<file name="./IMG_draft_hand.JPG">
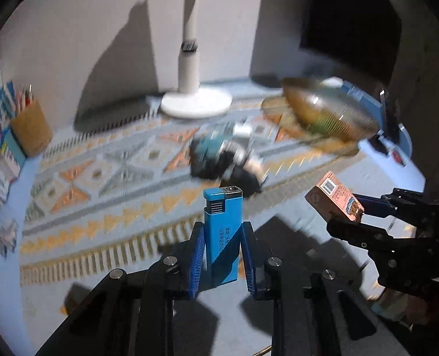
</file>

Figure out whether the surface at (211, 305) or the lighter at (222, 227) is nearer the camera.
the lighter at (222, 227)
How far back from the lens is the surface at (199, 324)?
12.1 centimetres
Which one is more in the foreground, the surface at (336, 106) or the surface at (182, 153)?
the surface at (182, 153)
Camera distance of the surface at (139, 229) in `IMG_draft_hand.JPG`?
18.1 centimetres
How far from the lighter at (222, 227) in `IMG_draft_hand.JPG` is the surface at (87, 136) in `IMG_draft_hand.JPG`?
35.2 centimetres
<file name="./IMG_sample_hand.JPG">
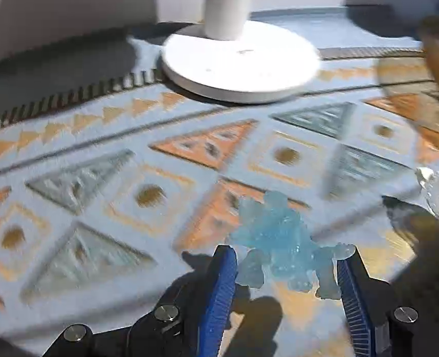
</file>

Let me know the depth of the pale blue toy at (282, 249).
12.2 centimetres
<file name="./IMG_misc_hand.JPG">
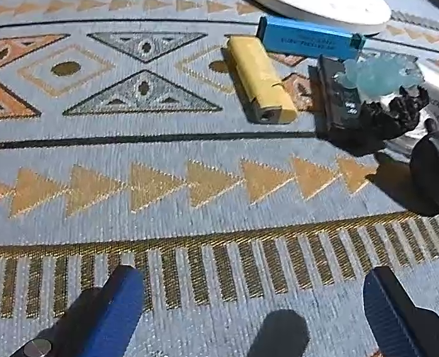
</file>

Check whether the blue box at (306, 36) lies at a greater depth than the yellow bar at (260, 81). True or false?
true
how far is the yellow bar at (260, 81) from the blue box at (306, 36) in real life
7.0 centimetres
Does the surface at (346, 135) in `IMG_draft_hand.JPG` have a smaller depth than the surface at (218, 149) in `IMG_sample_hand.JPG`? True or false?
false
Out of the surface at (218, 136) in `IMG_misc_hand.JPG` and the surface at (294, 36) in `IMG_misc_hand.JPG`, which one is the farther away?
the surface at (294, 36) in `IMG_misc_hand.JPG`
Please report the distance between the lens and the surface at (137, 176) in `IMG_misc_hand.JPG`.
17.1 centimetres
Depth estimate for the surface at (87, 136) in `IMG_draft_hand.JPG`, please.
29.4 centimetres
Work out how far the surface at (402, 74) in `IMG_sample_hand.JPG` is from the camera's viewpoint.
31.5 centimetres
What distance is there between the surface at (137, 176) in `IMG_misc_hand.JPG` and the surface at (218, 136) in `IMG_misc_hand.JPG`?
4.8 centimetres
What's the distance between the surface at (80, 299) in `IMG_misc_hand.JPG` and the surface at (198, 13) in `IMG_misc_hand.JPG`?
23.6 centimetres
